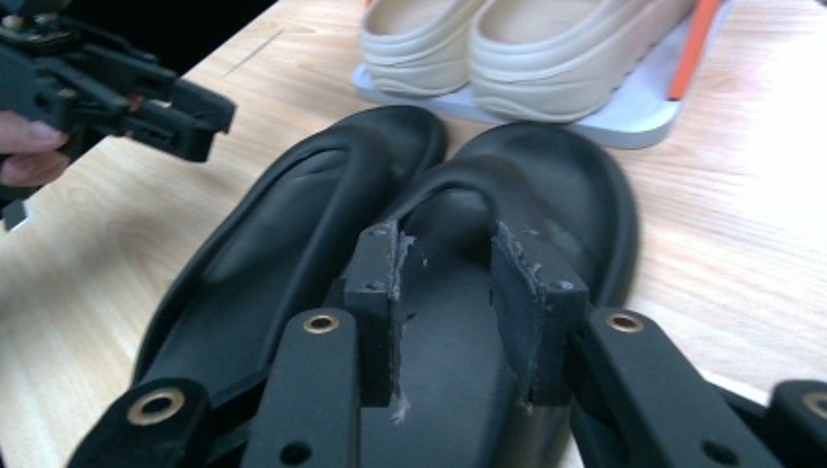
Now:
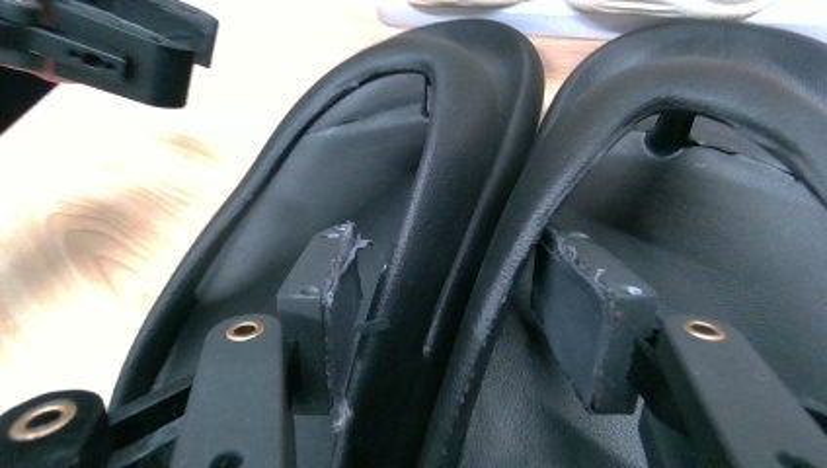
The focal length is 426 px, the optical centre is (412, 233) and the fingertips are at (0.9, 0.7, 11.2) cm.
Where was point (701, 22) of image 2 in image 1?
[538, 125]
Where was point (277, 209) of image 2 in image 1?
[258, 227]
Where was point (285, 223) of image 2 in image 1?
[264, 236]
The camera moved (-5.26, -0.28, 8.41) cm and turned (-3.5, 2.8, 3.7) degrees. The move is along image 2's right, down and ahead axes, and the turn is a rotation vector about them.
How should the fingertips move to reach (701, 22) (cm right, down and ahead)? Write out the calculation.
In image 1: (538, 125)
Lens distortion: small
Corrected for the turn = (538, 125) rotated by (3.5, -2.8, -3.7) degrees = (510, 91)
Shift in x = 510 − 701 = -191 px
Pixels from centre = 510 − 412 = 98 px
Depth = (focal length × move right − pixels from centre × move ahead) ÷ shift = (426 × (-5.26) − 98 × 8.41) ÷ (-191) = (-2240.76 − 824.18) ÷ (-191) = -3064.94 ÷ (-191) = 16.0 cm
Right of the camera ≈ 11.0 cm
Down from the camera ≈ -8.0 cm
Offset = (right, down, depth) − fingertips = (11.0, -8.0, 16.0) − (0.9, 0.7, 11.2) = (10.1, -8.7, 4.8) cm
Between the fingers? no
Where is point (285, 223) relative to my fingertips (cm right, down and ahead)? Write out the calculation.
In image 1: (264, 236)
Lens distortion: small
Corrected for the turn = (264, 236) rotated by (3.5, -2.8, -3.7) degrees = (240, 220)
Shift in x = 240 − 285 = -45 px
Pixels from centre = 240 − 412 = -172 px
Depth = (focal length × move right − pixels from centre × move ahead) ÷ shift = (426 × (-5.26) − (-172) × 8.41) ÷ (-45) = (-2240.76 − (-1446.52)) ÷ (-45) = -794.24 ÷ (-45) = 17.6 cm
Right of the camera = (x − centre x) × depth ÷ focal length = (285 − 412) × 17.6 ÷ 426 = -5.2 cm
Down from the camera = (y − centre y) × depth ÷ focal length = (223 − 233) × 17.6 ÷ 426 = -0.4 cm
Offset = (right, down, depth) − fingertips = (-5.2, -0.4, 17.6) − (0.9, 0.7, 11.2) = (-6.1, -1.1, 6.4) cm
Between the fingers? no
